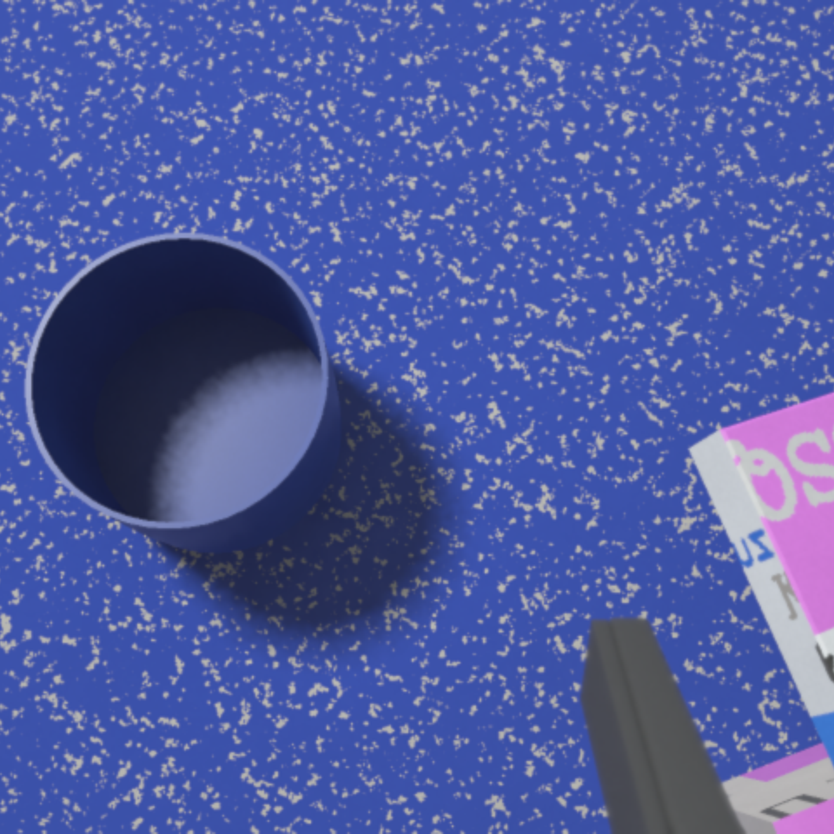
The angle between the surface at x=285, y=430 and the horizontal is 0 deg.
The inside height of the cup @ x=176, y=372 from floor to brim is 41 millimeters.
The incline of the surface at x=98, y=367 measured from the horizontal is 88 deg.
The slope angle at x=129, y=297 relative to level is 89 deg.
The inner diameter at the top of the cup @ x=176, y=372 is 56 millimeters.
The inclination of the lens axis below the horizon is 77 deg.
